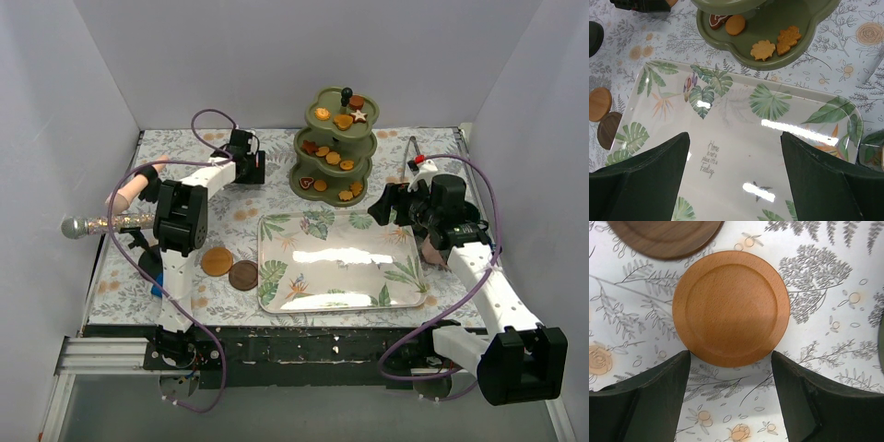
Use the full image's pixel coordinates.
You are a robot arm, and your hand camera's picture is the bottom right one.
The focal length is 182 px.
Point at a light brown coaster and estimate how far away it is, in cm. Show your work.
Position in the image: (731, 308)
Edge pixels: (678, 335), (783, 282)
Size in the image = sqrt((783 - 678)**2 + (335 - 282)**2) = 118 px
True size ~ 8.8 cm
Distance = focal length * true size / size in the image = 182 * 8.8 / 118 = 13.6 cm
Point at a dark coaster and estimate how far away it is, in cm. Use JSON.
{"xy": [665, 237], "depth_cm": 12.8}
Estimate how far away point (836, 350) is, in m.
0.15
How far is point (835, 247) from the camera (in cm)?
13.6
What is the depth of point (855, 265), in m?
0.14
